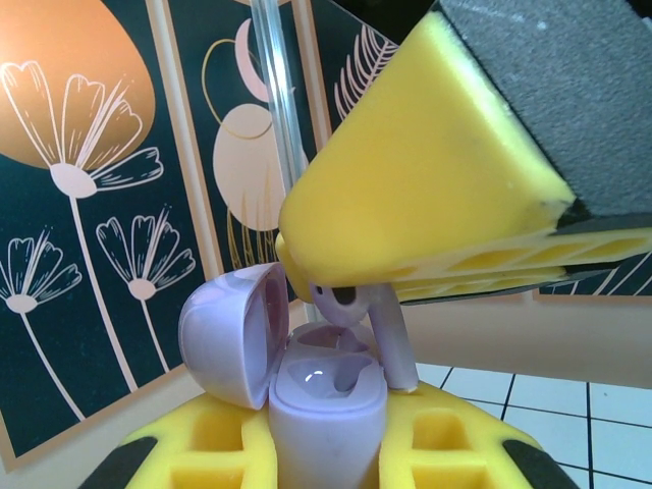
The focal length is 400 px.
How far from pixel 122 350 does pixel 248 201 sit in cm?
34.6

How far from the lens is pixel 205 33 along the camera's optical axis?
0.704m

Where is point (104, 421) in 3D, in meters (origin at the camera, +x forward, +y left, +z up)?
(0.525, 0.289, -0.230)

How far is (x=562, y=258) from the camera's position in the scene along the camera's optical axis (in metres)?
0.068

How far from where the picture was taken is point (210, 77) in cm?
71.0

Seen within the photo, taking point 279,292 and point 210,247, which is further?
point 210,247

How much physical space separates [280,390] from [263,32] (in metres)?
0.879

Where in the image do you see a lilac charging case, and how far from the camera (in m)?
(326, 408), 0.062 m

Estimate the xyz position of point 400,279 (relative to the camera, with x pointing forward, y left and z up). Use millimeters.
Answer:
(66, -13, -5)

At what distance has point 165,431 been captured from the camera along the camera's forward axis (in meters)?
0.065

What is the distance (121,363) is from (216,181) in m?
0.329

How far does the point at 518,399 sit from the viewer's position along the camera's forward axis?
22.89 inches

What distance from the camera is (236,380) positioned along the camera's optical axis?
0.212 ft

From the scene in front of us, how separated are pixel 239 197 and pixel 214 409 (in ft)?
2.323

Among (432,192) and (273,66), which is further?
(273,66)

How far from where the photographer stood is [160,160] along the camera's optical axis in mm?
617

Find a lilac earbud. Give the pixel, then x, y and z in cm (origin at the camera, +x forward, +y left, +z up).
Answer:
(392,346), at (7.5, -1.3, -1.9)

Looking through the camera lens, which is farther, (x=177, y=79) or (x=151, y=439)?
(x=177, y=79)

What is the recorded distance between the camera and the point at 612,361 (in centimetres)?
63.6
